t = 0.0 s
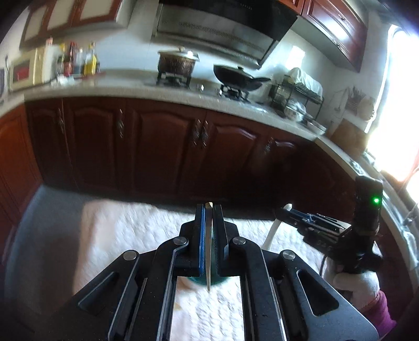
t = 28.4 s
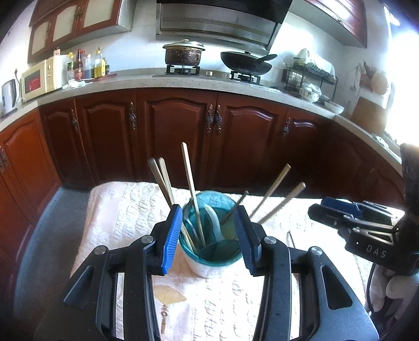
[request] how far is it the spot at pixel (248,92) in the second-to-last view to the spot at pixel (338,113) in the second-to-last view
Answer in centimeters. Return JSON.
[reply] {"estimate_cm": 106.2}
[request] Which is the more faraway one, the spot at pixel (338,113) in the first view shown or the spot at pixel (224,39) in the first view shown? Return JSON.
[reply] {"estimate": "spot at pixel (338,113) in the first view shown"}
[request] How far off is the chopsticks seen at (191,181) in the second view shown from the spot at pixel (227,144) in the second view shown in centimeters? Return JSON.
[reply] {"estimate_cm": 66.5}
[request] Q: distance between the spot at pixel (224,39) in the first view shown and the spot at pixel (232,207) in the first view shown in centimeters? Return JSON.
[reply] {"estimate_cm": 131.0}
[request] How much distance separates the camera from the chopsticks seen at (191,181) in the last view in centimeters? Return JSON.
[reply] {"estimate_cm": 25.4}
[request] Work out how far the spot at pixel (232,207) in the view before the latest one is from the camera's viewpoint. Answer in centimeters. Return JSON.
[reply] {"estimate_cm": 126.6}
